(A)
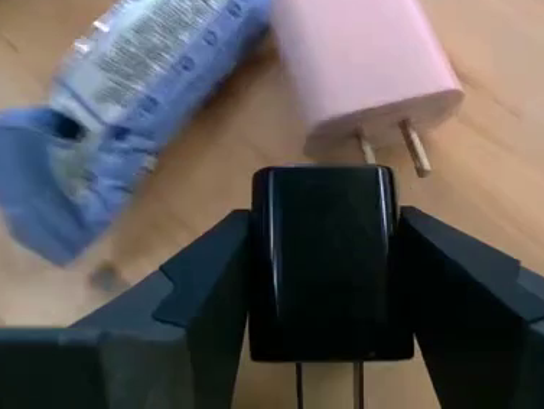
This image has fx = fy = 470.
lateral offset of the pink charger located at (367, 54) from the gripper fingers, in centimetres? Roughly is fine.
right 1 cm
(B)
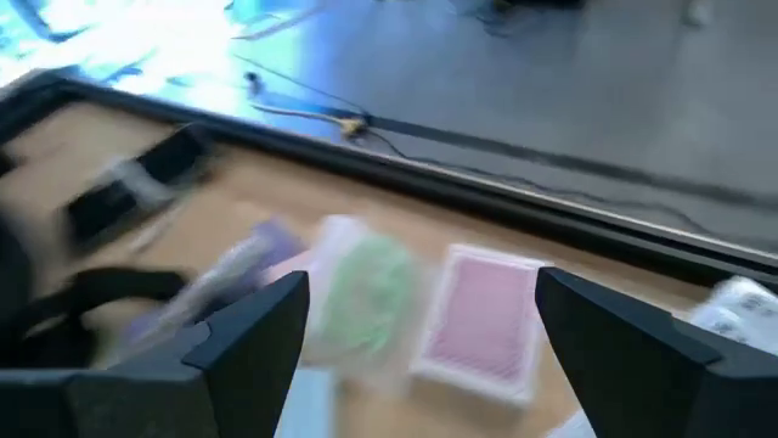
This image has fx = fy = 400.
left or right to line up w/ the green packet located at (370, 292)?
left
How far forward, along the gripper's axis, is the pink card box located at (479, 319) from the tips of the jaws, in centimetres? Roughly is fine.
11 cm
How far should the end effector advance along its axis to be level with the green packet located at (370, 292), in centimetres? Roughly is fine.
15 cm
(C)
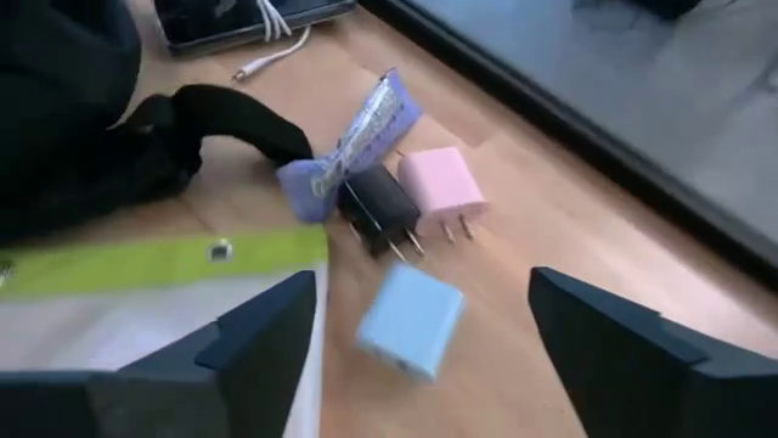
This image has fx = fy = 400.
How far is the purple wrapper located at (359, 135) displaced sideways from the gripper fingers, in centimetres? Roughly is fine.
left 3 cm
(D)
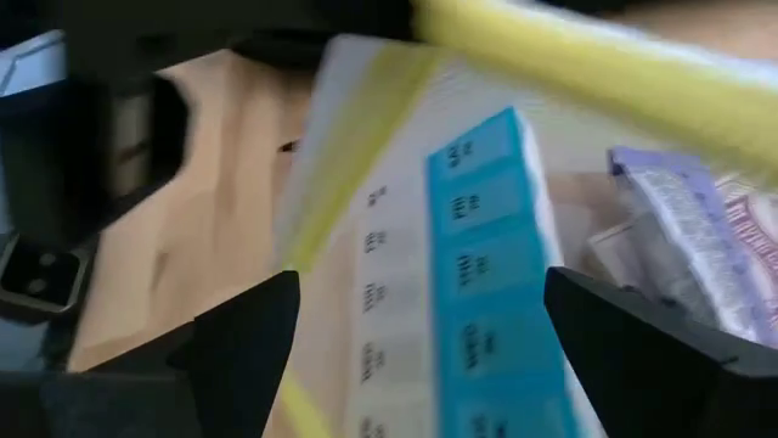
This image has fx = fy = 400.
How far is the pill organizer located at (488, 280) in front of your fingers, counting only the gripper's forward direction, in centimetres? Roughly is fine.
2 cm
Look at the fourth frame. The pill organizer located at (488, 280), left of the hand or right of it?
right
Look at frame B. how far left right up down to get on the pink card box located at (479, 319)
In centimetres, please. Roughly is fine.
right 4 cm; down 9 cm
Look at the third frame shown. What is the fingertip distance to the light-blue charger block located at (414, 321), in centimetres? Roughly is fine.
8 cm
